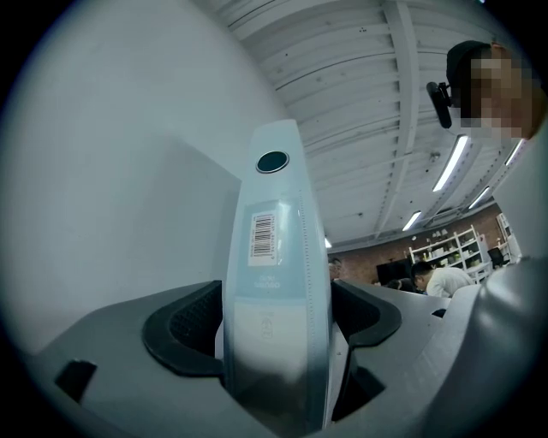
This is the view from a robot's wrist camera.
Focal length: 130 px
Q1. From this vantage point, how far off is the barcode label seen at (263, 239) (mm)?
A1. 76 mm

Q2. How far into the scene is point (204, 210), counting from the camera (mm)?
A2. 138 mm

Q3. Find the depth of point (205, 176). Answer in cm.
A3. 14.9 cm

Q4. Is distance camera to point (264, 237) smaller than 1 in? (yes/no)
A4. No

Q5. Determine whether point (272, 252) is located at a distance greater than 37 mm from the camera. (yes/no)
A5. Yes

